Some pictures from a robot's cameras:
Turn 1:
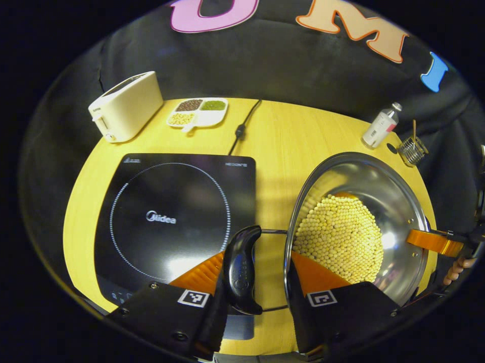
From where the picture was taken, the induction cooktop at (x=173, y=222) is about 0.193 m away.
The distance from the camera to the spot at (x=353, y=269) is 0.144 m.
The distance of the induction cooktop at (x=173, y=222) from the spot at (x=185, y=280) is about 0.123 m.
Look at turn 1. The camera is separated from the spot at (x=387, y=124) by 0.260 m.
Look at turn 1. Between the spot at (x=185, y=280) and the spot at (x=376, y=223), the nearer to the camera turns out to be the spot at (x=185, y=280).
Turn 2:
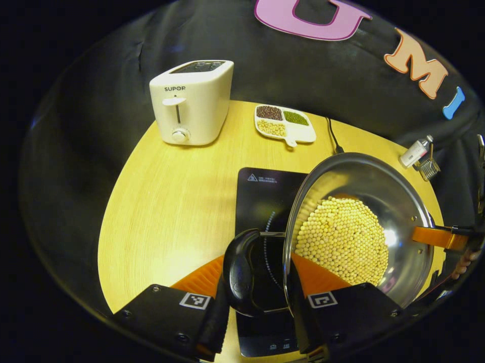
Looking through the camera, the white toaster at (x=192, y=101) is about 0.215 m away.
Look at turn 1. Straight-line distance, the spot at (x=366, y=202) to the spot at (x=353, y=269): 0.120 m.
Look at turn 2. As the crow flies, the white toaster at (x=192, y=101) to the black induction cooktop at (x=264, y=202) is 0.206 m.
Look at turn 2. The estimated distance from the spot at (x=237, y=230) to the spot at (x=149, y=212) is 0.148 m.
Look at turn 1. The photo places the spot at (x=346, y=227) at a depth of 0.178 m.
